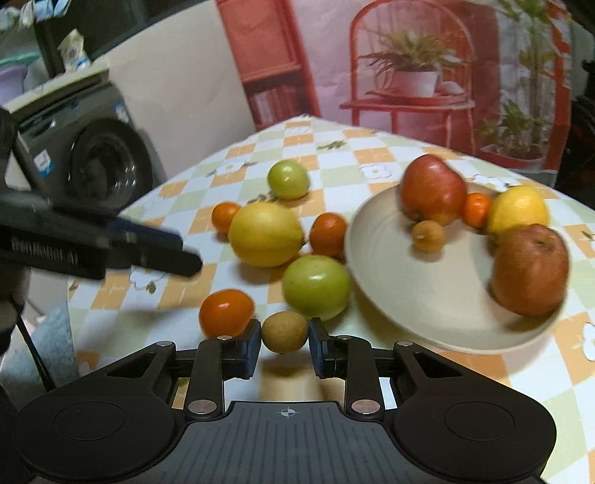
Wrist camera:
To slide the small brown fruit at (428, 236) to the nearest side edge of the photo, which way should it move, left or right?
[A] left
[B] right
[B] right
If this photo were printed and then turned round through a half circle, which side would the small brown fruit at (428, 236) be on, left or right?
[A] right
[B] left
[B] left
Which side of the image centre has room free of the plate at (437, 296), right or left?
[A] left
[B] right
[A] left
